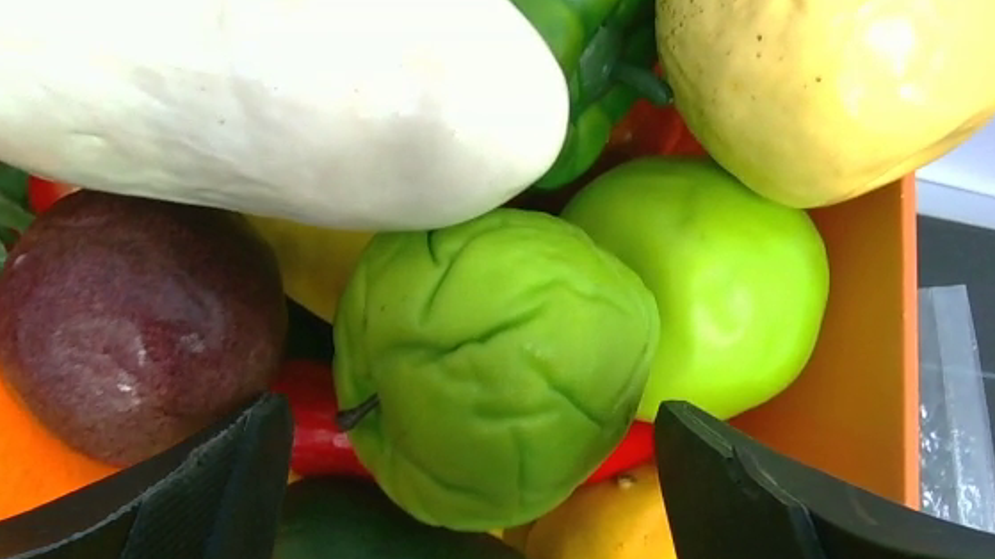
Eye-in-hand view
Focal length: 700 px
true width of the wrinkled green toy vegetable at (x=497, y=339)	67 mm
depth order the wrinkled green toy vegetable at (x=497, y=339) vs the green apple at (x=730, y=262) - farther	the green apple
